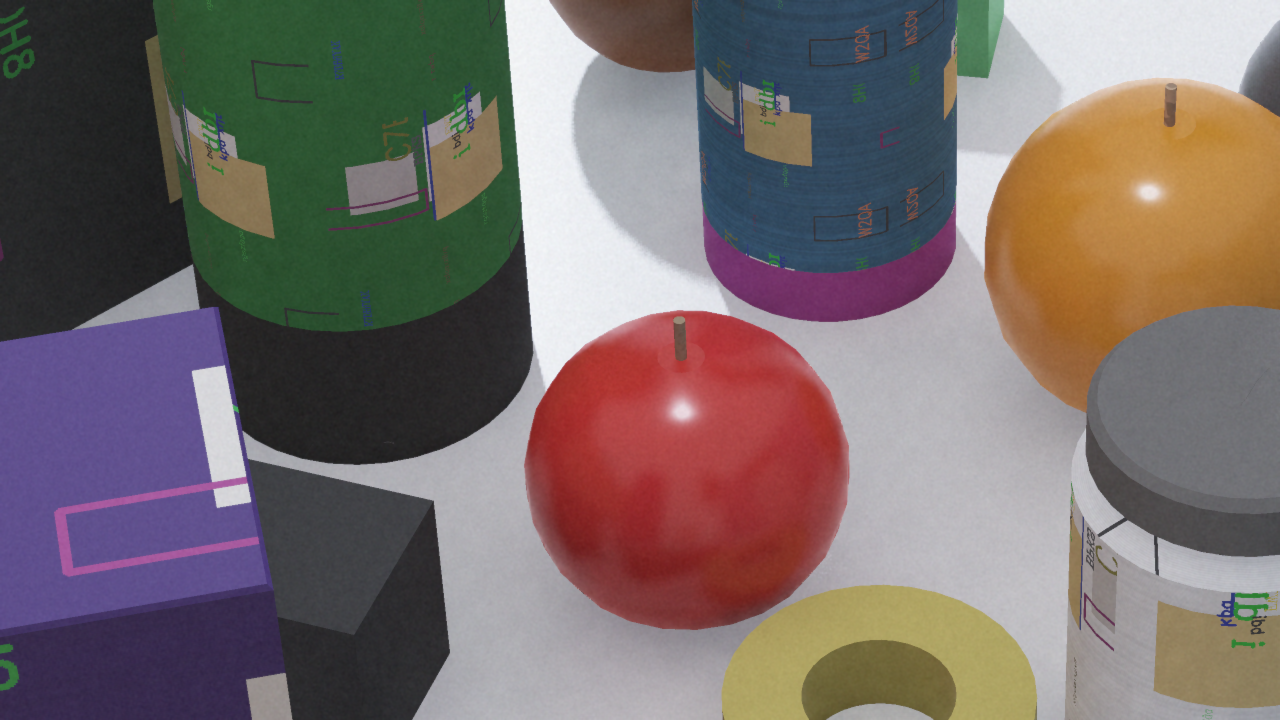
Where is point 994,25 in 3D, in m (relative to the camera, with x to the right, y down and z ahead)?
(0.089, -0.084, 1.058)

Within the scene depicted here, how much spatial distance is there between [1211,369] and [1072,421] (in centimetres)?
14.5

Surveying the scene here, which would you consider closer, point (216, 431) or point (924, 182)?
point (216, 431)

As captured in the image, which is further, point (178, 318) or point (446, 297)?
point (446, 297)

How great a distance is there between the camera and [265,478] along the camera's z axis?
889 mm

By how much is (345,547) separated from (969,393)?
0.555 feet

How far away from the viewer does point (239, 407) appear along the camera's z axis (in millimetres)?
964

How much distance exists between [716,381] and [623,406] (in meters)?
0.020

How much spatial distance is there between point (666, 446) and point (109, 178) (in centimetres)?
18.0

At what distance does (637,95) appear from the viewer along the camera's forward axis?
3.470ft

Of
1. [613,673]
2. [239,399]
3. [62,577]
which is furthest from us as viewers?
[239,399]

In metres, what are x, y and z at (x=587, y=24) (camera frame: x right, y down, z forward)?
(-0.013, -0.082, 1.037)

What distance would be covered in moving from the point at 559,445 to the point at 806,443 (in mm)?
52

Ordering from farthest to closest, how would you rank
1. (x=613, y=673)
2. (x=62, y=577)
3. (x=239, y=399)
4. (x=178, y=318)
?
(x=239, y=399), (x=613, y=673), (x=178, y=318), (x=62, y=577)

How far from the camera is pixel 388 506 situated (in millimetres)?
881

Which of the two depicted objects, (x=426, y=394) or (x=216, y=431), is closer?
(x=216, y=431)

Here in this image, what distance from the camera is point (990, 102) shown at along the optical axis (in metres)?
1.049

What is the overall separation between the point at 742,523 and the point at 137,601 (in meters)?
0.261

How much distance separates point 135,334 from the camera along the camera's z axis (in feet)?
2.220

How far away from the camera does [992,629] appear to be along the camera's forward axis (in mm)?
882

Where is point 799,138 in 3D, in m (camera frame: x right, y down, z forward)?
(0.036, -0.050, 0.953)

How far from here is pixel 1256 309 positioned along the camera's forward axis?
82.7cm

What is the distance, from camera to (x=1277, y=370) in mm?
813
